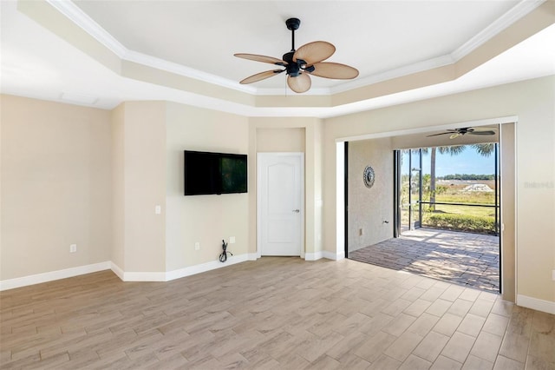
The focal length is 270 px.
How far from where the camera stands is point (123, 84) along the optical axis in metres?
3.57

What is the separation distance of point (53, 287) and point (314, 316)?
12.5 ft

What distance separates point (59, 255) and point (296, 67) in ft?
15.3

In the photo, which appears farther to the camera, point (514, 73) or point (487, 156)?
point (487, 156)

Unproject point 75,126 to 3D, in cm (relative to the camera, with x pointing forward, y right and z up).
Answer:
(453, -333, 97)

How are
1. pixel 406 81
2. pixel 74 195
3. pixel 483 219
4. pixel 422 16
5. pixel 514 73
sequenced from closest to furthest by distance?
pixel 422 16, pixel 514 73, pixel 406 81, pixel 74 195, pixel 483 219

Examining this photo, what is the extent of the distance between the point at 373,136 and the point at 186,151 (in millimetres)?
3197

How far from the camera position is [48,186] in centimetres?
429

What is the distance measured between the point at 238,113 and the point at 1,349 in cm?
423

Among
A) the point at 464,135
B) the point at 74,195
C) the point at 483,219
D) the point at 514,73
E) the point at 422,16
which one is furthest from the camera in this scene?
the point at 483,219

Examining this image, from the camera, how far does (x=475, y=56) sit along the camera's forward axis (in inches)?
118

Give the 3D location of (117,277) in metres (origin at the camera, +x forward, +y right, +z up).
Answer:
(4.41, -2.58, -1.49)

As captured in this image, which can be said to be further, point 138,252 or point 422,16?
point 138,252

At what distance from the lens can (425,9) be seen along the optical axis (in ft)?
8.25

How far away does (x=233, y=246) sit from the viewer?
202 inches

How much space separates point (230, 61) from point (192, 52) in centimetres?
49

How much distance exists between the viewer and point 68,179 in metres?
4.48

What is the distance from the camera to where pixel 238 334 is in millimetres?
2789

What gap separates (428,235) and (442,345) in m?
5.74

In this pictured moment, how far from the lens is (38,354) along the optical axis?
2480 millimetres

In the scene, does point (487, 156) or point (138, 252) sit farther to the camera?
point (487, 156)

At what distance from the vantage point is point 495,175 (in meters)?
7.16

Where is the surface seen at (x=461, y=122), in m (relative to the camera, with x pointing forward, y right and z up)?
(3.81, 2.56, 0.87)
